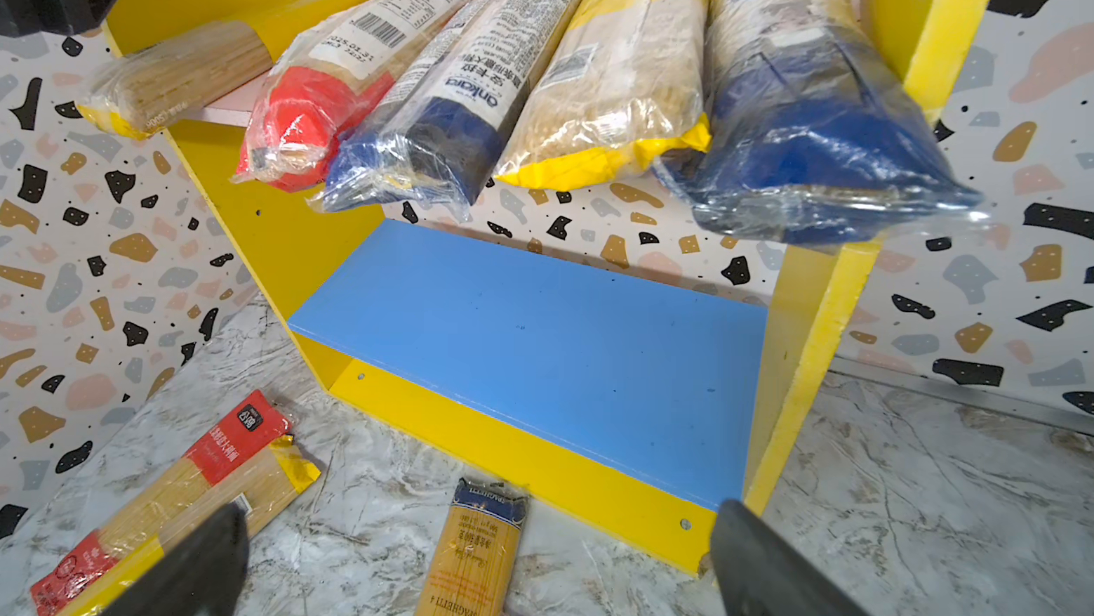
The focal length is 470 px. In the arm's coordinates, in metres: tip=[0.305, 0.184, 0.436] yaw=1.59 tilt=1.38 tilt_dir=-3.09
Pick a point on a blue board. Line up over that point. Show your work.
Blue board: at (615, 364)
Where the gripper would land: below the picture
Error right in the picture ≈ 0.086 m
Error up in the picture ≈ 0.247 m
Picture right, in the arm's axes = (cos(yaw), sin(yaw)) = (cos(1.59), sin(1.59)) = (-0.019, 1.000)
Picture up, in the arm's axes = (-sin(yaw), cos(yaw)) = (-1.000, -0.019)
Move = error right * picture right + error up * picture up = 0.086 * (-0.019, 1.000) + 0.247 * (-1.000, -0.019) = (-0.249, 0.081) m
Goal = tip + move = (0.305, 0.184) + (-0.249, 0.081) = (0.056, 0.265) m
Distance to move = sqrt((-0.249)^2 + 0.081^2) = 0.262 m
Lined up to begin with (within 0.02 m)? 0.262 >= 0.02, so no
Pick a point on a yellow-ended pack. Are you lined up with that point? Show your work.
Yellow-ended pack: at (615, 100)
Where the gripper would land: below the picture
Error right in the picture ≈ 0.056 m
Error up in the picture ≈ 0.125 m
Picture right, in the arm's axes = (cos(yaw), sin(yaw)) = (cos(1.59), sin(1.59)) = (-0.019, 1.000)
Picture up, in the arm's axes = (-sin(yaw), cos(yaw)) = (-1.000, -0.019)
Move = error right * picture right + error up * picture up = 0.056 * (-0.019, 1.000) + 0.125 * (-1.000, -0.019) = (-0.126, 0.054) m
Goal = tip + move = (0.305, 0.184) + (-0.126, 0.054) = (0.179, 0.238) m
Distance to move = sqrt((-0.126)^2 + 0.054^2) = 0.137 m
Lined up (within 0.02 m)? 0.137 >= 0.02, so no
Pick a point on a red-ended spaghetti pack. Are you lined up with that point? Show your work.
Red-ended spaghetti pack: at (334, 74)
Where the gripper would land: below the picture
Error right in the picture ≈ -0.069 m
Error up in the picture ≈ 0.202 m
Picture right, in the arm's axes = (cos(yaw), sin(yaw)) = (cos(1.59), sin(1.59)) = (-0.019, 1.000)
Picture up, in the arm's axes = (-sin(yaw), cos(yaw)) = (-1.000, -0.019)
Move = error right * picture right + error up * picture up = -0.069 * (-0.019, 1.000) + 0.202 * (-1.000, -0.019) = (-0.201, -0.073) m
Goal = tip + move = (0.305, 0.184) + (-0.201, -0.073) = (0.104, 0.111) m
Distance to move = sqrt((-0.201)^2 + (-0.073)^2) = 0.214 m
Lined up (within 0.02 m)? 0.214 >= 0.02, so no
